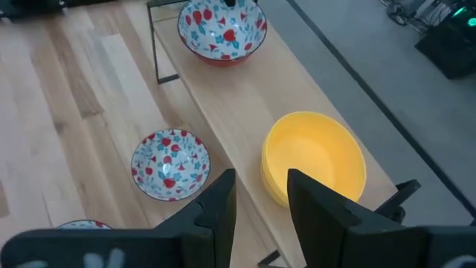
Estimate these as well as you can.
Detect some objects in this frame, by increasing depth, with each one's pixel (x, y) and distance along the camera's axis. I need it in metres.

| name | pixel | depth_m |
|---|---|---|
| yellow bowl | [317, 145] | 0.317 |
| wooden shelf | [240, 103] | 0.347 |
| floral patterned bowl | [219, 34] | 0.367 |
| floral patterned bowl | [170, 164] | 0.426 |
| black electronic device | [451, 45] | 2.056 |

